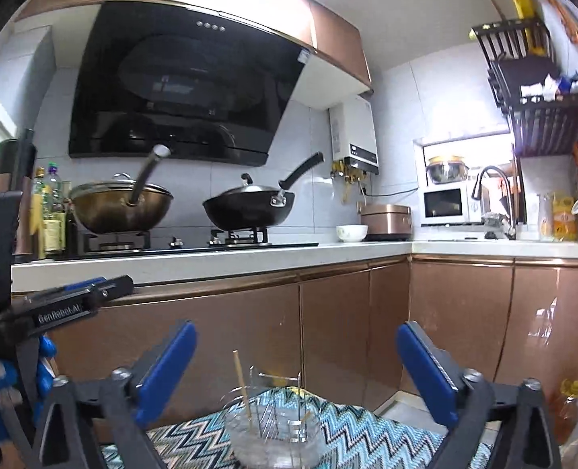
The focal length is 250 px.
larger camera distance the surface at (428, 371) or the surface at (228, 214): surface at (228, 214)
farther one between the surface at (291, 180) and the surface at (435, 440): surface at (291, 180)
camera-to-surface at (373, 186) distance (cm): 170
